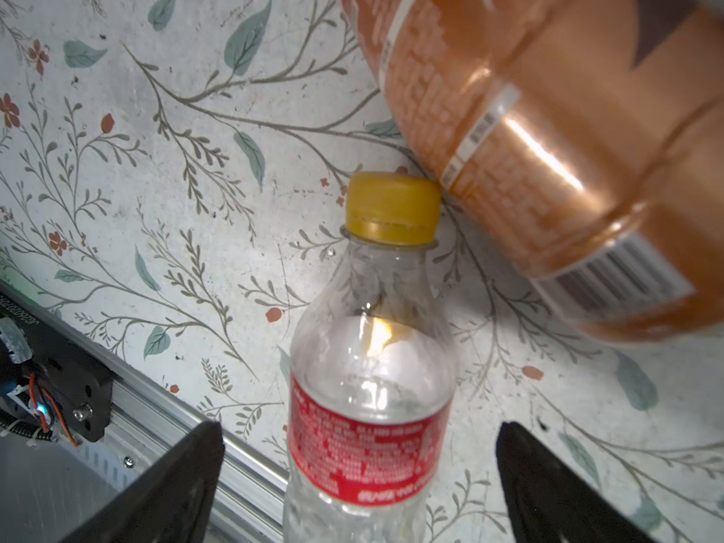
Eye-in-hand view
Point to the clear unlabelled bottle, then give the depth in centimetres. I can't answer that: there isn't a clear unlabelled bottle in the photo.
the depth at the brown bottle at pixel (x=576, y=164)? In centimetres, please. 5.6 cm
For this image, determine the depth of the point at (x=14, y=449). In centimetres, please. 31.0 cm
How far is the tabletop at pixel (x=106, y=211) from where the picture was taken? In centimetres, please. 18.1 cm
